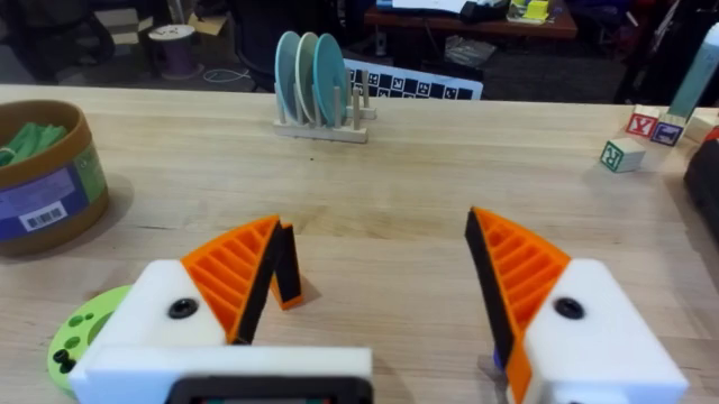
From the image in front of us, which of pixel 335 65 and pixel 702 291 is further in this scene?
pixel 335 65

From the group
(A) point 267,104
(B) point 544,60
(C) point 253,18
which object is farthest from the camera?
(B) point 544,60

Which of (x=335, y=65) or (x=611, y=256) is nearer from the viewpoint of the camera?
(x=611, y=256)

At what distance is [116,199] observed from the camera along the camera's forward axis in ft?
1.470

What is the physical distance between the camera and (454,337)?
0.319 meters

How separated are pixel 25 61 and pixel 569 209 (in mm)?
1880

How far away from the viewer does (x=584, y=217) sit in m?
0.428

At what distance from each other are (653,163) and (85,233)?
644 mm

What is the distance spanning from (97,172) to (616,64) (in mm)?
3546

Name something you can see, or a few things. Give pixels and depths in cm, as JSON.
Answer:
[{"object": "green disc", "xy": [84, 330], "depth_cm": 30.0}, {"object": "plate rack", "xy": [324, 131], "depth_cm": 53.9}]

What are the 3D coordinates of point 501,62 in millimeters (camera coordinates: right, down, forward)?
(1035, -1014, 3105)

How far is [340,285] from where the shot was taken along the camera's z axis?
35.8cm

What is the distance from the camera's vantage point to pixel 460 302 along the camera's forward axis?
34.5cm

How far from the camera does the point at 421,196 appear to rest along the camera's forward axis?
45.3 cm

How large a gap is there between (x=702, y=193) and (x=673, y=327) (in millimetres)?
178

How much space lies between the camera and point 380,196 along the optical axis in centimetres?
45.3

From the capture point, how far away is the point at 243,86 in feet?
9.263

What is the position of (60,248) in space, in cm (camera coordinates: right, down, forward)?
(-28.9, 5.0, 39.0)
